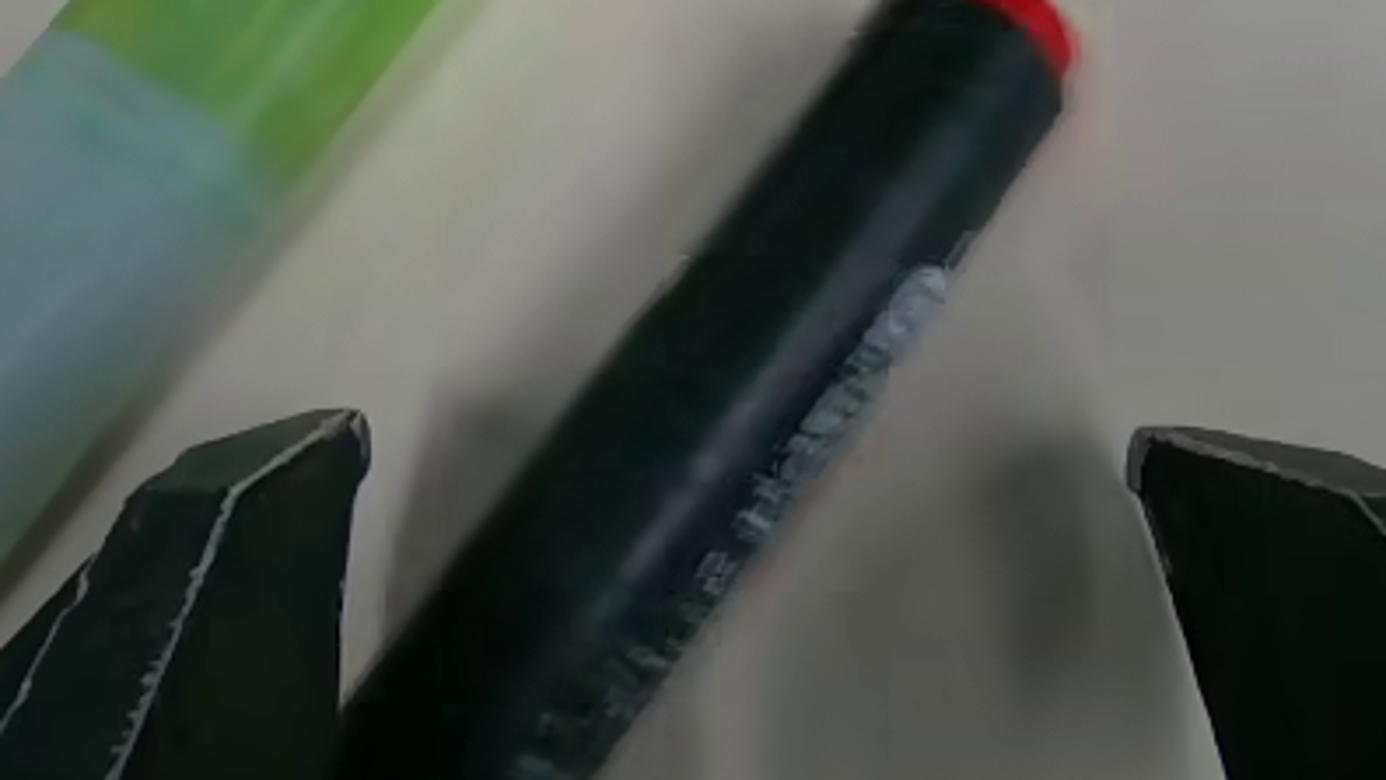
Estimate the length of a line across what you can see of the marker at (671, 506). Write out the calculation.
Physical span ≈ 1.8 cm
Edges: (560, 425), (746, 562)
Span in the image = √((746 − 560)² + (562 − 425)²) = 231 px
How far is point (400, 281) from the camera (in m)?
0.136
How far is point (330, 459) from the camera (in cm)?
9.6
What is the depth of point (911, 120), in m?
0.115
